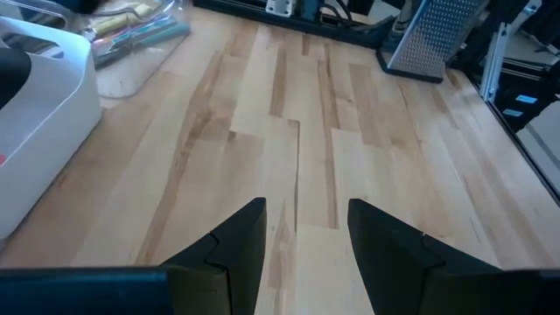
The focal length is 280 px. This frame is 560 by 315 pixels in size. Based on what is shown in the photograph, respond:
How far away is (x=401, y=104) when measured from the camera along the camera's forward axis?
465mm

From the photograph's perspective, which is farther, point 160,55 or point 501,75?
point 501,75

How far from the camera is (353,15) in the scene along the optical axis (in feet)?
2.19

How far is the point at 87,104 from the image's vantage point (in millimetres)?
275

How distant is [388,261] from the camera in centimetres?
7.4

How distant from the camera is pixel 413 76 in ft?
1.75

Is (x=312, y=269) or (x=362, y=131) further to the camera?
(x=362, y=131)

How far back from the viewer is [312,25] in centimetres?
55.9

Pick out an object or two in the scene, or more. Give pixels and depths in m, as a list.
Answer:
- white tray [48, 122]: 0.227 m

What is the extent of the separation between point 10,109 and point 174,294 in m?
0.37

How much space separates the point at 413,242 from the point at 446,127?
45.0 cm

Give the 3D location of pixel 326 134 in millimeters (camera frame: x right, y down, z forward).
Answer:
(59, -34, 376)

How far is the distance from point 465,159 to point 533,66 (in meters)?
0.47

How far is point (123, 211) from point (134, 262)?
4.9cm

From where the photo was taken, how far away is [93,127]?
11.76 inches

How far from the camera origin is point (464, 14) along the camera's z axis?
462 millimetres

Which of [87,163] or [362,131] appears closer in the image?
[87,163]

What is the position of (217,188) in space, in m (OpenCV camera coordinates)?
(-0.066, 0.029, 0.286)
